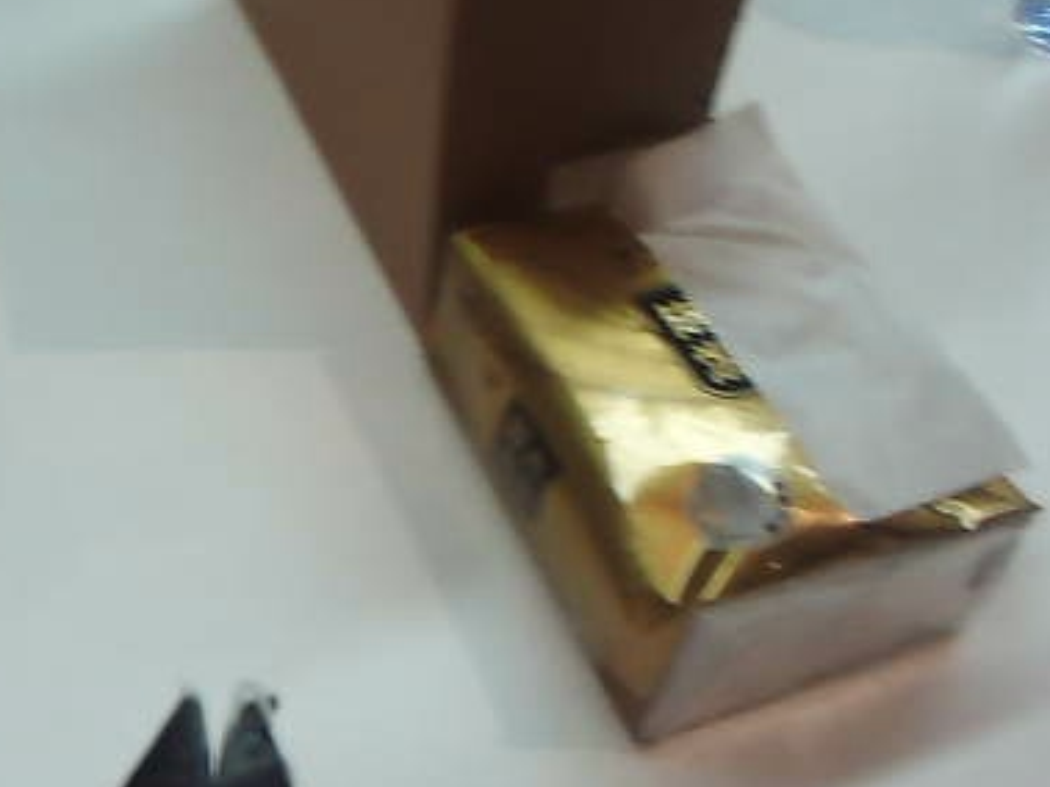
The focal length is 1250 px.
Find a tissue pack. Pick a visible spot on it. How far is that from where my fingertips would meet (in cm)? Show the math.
Where the fingertips would meet: pixel (216, 751), depth ≈ 9.5 cm
Tissue pack: pixel (713, 569), depth ≈ 28.2 cm
Forward = object depth − fingertip depth = 28.2 − 9.5 = 18.7 cm
Right of the fingertips ≈ 9.3 cm
Down from the fingertips ≈ 3.4 cm
Distance = √(forward² + right² + down²) = √(18.7² + 9.3² + 3.4²) = 21.2 cm
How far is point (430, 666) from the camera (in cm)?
32.3
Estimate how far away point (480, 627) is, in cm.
33.2
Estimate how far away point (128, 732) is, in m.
0.308
